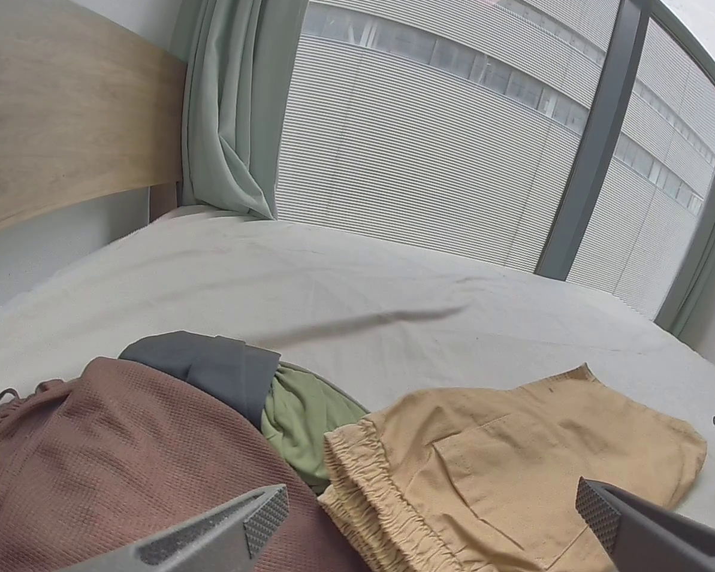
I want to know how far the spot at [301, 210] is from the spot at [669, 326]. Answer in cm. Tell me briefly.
Best guess: 212.7 cm.
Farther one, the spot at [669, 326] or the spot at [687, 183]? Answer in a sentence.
That would be the spot at [669, 326].
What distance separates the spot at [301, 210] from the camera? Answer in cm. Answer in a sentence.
Its depth is about 113.9 cm.
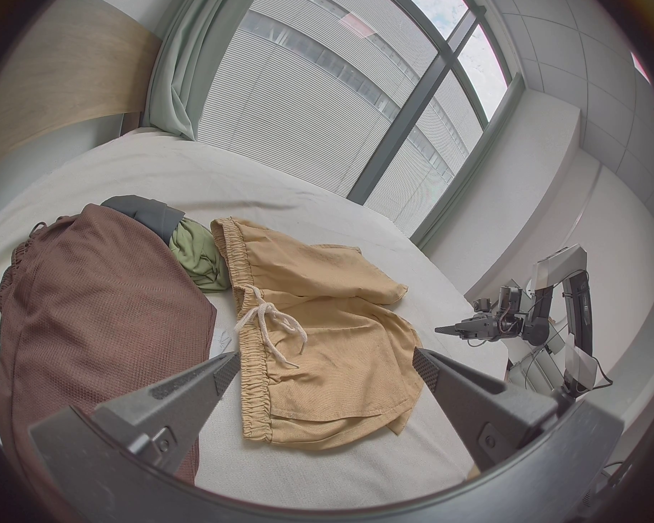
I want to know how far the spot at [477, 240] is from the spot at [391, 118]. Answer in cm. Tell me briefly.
Best guess: 143.8 cm.
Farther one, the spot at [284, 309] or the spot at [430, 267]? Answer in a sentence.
That would be the spot at [430, 267].
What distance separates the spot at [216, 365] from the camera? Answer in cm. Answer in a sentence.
Its depth is about 6.9 cm.
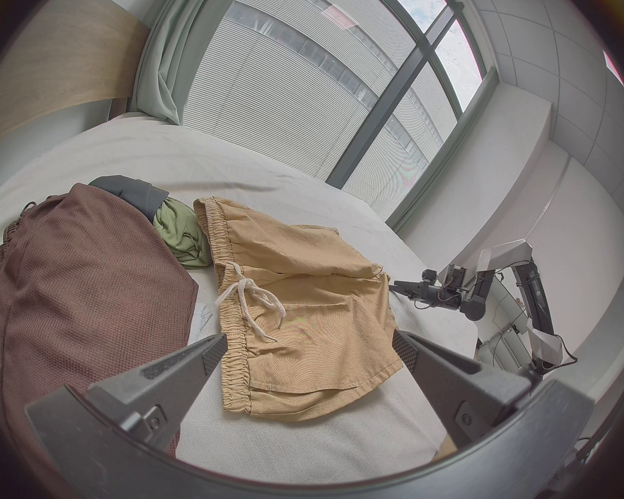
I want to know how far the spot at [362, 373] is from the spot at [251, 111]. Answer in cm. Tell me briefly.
Best guess: 129.5 cm.
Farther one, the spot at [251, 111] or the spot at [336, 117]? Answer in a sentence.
That would be the spot at [336, 117].
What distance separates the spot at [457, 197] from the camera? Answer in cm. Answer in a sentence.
Its depth is about 155.0 cm.
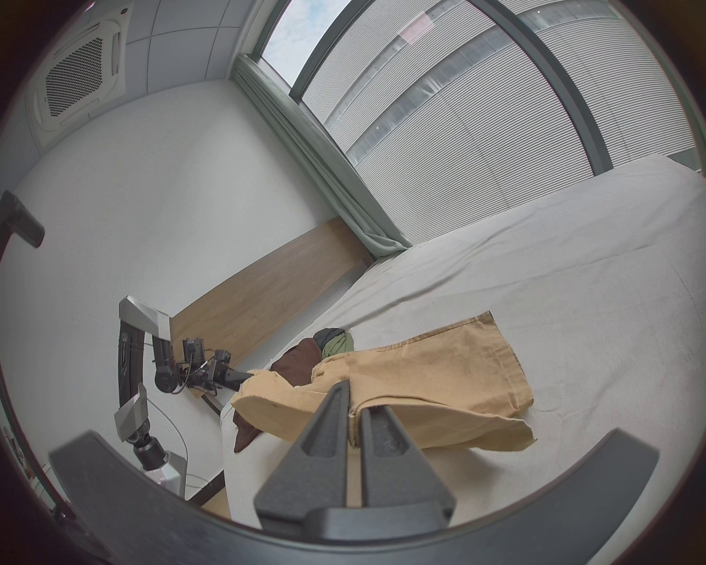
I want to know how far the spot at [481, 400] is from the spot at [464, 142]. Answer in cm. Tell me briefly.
Best guess: 114.8 cm.
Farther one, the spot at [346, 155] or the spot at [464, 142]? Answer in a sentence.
That would be the spot at [346, 155].
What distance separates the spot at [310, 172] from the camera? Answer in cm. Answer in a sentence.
Its depth is about 128.1 cm.
